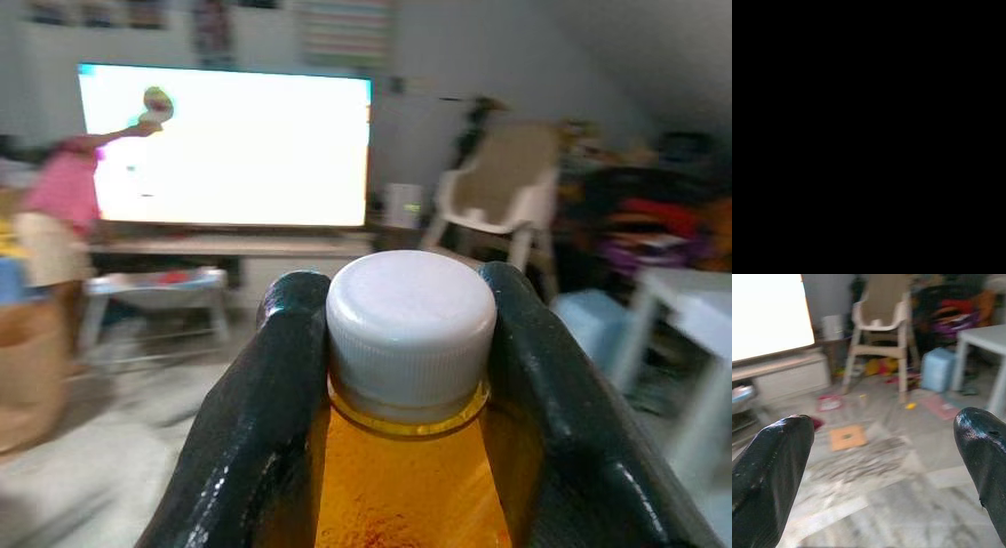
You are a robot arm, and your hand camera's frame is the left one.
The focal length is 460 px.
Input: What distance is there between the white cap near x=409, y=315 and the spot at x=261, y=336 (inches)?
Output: Roughly 0.9 inches.
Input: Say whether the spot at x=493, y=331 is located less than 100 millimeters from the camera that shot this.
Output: yes
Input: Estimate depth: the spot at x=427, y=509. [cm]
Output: About 8.2 centimeters.
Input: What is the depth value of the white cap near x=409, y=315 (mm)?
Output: Somewhere near 69 millimeters.
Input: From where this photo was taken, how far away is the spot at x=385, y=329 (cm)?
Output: Roughly 6.8 centimeters.
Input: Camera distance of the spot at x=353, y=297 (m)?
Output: It's roughly 0.074 meters from the lens.
